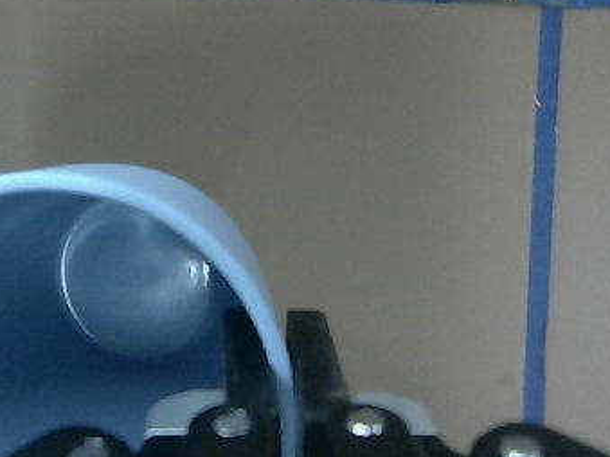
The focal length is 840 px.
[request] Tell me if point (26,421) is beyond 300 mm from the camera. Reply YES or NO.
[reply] NO
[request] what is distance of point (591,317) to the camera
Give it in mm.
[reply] 347 mm
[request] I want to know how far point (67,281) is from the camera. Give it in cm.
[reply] 23.0 cm
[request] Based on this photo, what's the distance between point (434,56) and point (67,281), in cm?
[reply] 15.6 cm
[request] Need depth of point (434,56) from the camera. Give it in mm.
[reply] 306 mm
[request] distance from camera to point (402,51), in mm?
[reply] 301 mm
